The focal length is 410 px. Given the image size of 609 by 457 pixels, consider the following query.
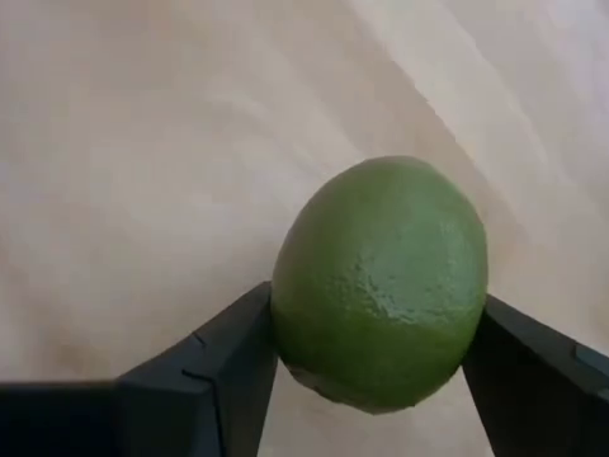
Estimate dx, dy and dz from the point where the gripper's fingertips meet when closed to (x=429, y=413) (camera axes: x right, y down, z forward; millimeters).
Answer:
(38, 65, 74)

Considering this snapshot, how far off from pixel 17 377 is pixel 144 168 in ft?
0.293

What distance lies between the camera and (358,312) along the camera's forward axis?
0.076 meters

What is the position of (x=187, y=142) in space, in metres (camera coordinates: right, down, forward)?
(-0.049, -0.036, 0.179)

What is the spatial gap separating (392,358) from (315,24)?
0.174m

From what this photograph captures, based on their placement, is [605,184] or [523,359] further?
[605,184]

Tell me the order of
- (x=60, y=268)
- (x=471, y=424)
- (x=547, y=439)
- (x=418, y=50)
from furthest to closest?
(x=418, y=50) → (x=471, y=424) → (x=60, y=268) → (x=547, y=439)

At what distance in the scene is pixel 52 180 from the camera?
16.7cm

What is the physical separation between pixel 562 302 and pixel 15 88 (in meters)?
0.268

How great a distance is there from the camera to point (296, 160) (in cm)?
18.7

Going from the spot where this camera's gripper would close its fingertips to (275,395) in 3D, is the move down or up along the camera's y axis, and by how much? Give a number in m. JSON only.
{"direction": "down", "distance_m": 0.050}

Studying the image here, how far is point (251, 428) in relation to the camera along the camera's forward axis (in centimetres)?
7.9

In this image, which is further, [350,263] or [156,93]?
[156,93]

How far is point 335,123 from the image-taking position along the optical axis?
0.193m

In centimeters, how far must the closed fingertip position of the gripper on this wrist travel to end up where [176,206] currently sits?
10.1

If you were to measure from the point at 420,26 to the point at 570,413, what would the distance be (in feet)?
0.668

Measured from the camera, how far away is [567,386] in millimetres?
60

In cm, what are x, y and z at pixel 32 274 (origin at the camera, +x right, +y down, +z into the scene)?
(-10.1, 1.7, 16.1)

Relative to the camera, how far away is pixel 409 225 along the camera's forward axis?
80 mm

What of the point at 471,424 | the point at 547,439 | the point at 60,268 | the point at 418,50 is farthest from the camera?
the point at 418,50

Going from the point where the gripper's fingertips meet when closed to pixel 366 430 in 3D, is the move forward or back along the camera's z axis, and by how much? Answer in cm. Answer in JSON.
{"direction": "forward", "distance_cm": 6.8}

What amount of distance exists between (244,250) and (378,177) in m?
0.100

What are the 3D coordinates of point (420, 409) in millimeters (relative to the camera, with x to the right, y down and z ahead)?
(53, 82, 181)

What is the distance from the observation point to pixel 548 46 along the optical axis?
0.226m

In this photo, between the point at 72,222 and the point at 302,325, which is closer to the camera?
the point at 302,325

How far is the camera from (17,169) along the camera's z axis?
0.542 feet

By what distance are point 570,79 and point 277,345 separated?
0.237 m
